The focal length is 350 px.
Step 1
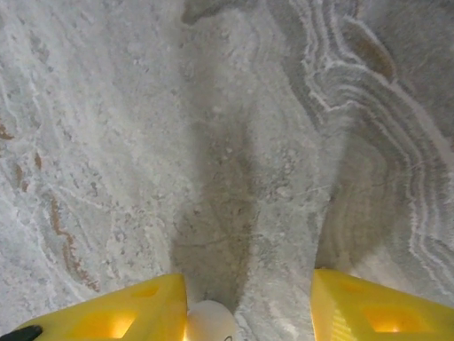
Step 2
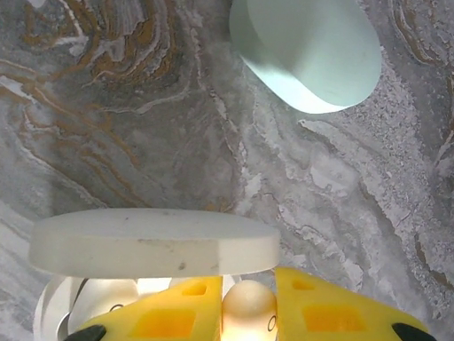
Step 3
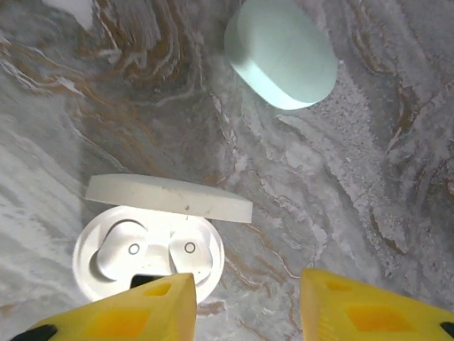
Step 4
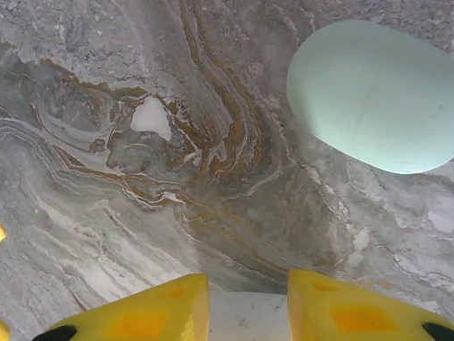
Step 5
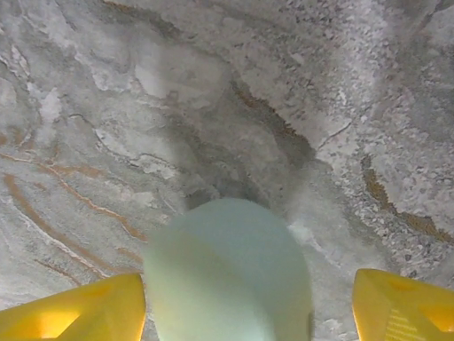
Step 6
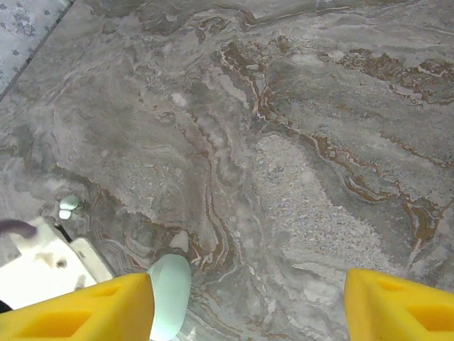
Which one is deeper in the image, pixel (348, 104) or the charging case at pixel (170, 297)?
pixel (348, 104)
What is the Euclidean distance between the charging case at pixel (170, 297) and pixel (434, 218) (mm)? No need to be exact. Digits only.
194
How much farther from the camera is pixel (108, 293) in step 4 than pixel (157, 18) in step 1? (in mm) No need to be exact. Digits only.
103
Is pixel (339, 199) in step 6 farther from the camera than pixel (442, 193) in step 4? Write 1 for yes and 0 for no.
1
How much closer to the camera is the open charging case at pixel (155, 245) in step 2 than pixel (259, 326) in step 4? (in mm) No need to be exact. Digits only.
46
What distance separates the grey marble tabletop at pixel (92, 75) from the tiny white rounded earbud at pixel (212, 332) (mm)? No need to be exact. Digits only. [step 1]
76
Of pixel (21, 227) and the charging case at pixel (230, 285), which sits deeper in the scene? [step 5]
pixel (21, 227)
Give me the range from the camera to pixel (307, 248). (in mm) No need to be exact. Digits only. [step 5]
105
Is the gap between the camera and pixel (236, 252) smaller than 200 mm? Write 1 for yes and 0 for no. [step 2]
1
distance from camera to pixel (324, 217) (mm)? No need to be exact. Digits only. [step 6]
267
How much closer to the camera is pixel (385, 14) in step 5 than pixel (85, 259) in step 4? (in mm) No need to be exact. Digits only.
109
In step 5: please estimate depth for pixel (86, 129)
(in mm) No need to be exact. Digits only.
98
